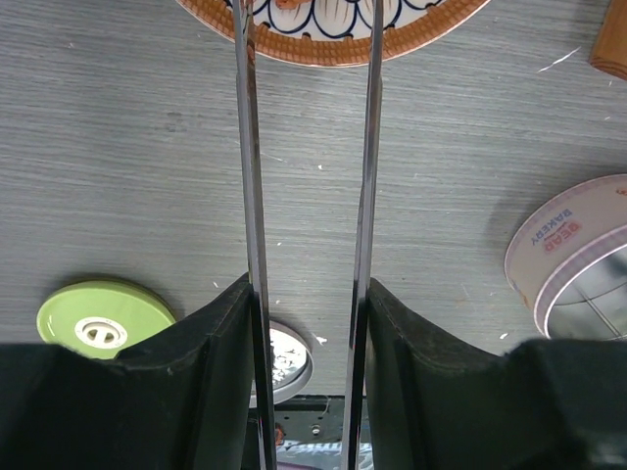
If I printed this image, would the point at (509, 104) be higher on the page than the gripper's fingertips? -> Yes.
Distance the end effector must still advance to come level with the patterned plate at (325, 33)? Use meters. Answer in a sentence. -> The along-axis distance from the fingertips to the patterned plate at (325, 33) works out to 0.118 m.
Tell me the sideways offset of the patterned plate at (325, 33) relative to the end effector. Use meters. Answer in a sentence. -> The side-to-side move that centers the gripper on the patterned plate at (325, 33) is 0.008 m right.
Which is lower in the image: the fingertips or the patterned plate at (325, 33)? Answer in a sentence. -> In the image, the fingertips appear lower than the patterned plate at (325, 33).
